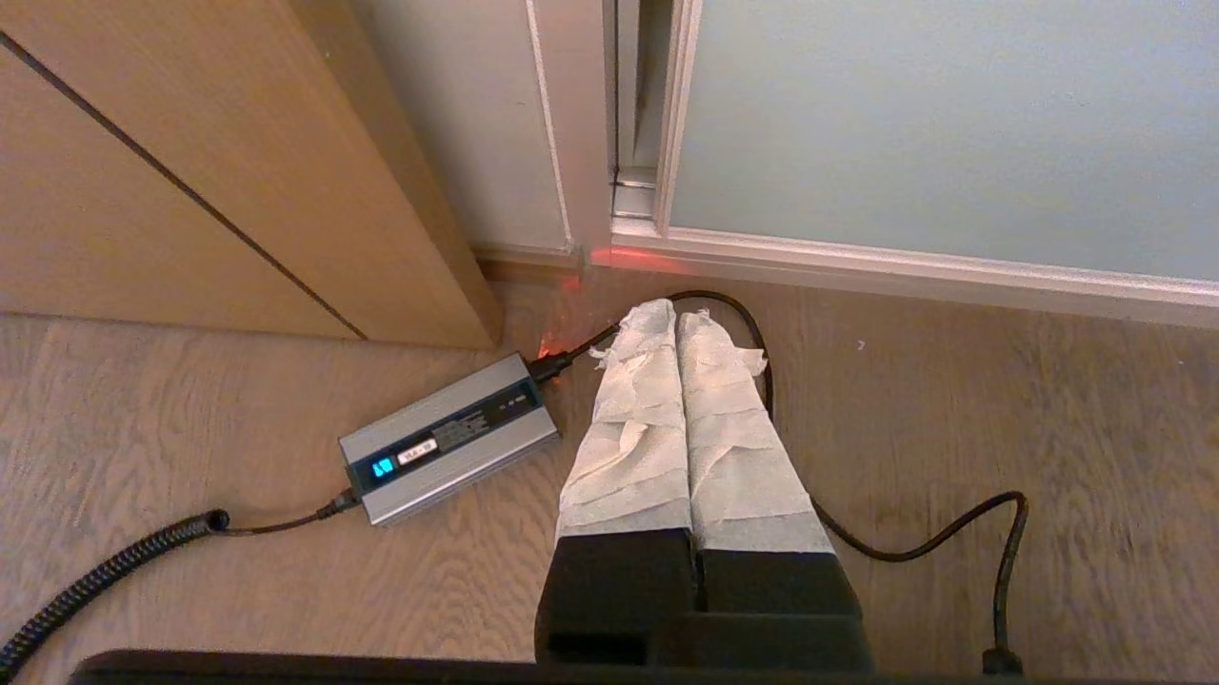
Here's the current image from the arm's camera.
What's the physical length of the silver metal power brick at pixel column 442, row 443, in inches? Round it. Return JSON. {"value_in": 8}
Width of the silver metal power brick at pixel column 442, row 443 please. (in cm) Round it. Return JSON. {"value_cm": 10}
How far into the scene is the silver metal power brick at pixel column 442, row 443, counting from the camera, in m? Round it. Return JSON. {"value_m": 0.64}
